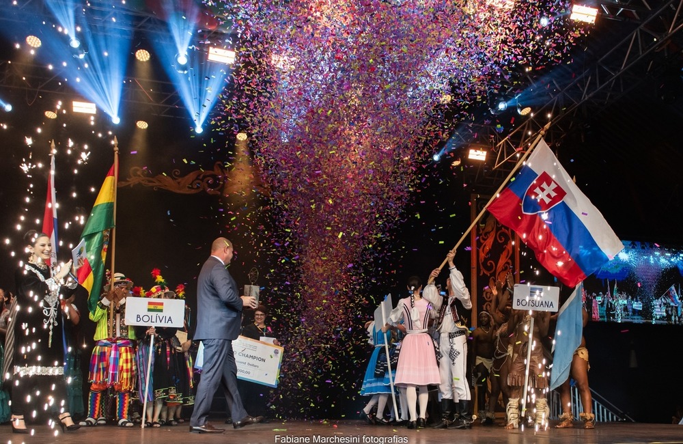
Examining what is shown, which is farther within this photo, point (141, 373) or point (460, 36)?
point (460, 36)

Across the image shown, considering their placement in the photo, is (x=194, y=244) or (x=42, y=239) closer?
(x=42, y=239)

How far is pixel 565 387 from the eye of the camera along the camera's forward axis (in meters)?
8.42

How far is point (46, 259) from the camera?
19.9 ft

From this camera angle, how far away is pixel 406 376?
761 centimetres

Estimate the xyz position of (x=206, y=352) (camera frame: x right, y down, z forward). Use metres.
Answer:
(-1.25, 1.20, 6.25)

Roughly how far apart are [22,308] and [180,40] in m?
5.23

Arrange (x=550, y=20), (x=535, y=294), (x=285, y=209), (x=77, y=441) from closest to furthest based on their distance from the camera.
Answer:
(x=77, y=441) < (x=535, y=294) < (x=550, y=20) < (x=285, y=209)

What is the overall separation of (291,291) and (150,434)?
5.12 meters

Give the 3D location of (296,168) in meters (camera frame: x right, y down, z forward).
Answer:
(-0.75, -0.89, 11.17)

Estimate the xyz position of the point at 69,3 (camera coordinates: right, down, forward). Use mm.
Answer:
(-3726, -2996, 9250)

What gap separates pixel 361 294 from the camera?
11.3 metres

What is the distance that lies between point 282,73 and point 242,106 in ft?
3.33

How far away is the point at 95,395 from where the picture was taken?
7.72 meters

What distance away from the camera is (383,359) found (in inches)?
336

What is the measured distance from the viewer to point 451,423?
8.12 metres

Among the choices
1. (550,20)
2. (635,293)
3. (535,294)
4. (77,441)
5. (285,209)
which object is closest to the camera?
(77,441)

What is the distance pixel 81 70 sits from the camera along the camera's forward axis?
10.3 meters

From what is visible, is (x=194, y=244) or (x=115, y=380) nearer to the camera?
(x=115, y=380)

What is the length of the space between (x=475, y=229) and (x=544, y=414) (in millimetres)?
5221

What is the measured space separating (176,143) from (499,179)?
19.1ft

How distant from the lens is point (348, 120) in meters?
10.6

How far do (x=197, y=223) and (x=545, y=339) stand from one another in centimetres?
604
